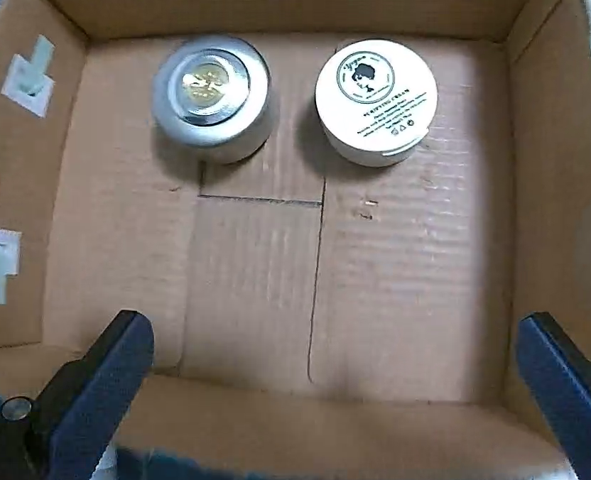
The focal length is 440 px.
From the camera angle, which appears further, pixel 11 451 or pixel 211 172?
pixel 211 172

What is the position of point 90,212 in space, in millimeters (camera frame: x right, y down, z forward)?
(-148, -16, 290)

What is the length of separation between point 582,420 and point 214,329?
0.749 ft

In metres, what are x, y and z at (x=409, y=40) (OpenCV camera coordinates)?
(0.075, -0.133, 0.264)

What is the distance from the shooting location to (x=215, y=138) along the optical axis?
0.746 ft

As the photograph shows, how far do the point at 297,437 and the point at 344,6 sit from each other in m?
0.245

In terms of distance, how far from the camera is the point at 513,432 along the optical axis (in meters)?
0.184

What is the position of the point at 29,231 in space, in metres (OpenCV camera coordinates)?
(-0.191, -0.001, 0.272)

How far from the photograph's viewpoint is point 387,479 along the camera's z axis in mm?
145

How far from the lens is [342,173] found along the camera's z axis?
0.265 meters

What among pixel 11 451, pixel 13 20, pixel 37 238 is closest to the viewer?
pixel 11 451

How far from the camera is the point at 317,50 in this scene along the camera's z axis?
0.896ft

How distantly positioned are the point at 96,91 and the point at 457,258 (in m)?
0.283

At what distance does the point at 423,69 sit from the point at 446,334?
0.155 m

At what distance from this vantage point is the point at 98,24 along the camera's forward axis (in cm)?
27.7

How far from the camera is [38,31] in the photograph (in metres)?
0.243

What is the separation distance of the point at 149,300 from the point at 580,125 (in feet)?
0.879

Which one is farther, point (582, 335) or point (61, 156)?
point (61, 156)

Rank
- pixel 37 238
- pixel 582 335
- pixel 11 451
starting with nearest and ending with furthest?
pixel 11 451, pixel 582 335, pixel 37 238

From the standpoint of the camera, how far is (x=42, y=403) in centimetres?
7.1

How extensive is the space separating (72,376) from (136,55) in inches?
11.03

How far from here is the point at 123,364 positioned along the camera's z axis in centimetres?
9.5

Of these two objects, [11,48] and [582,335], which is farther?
[11,48]
